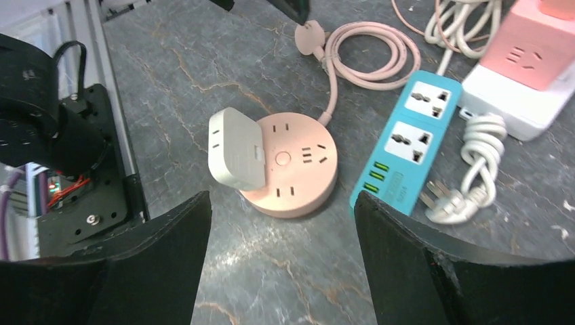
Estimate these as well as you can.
Does nudging the pink plug @ x=529, y=55 toward the left edge of the picture mean closing in on the socket @ x=392, y=177 sideways? Yes.
Setting something down next to the socket @ x=392, y=177 but not between the socket @ x=392, y=177 and the pink plug @ x=529, y=55, which side of the socket @ x=392, y=177 should it go, right or left? Left.
Starting a slow downward pan at the top of the picture, which would a viewer see before the other: the socket @ x=392, y=177 or the pink plug @ x=529, y=55? The pink plug.
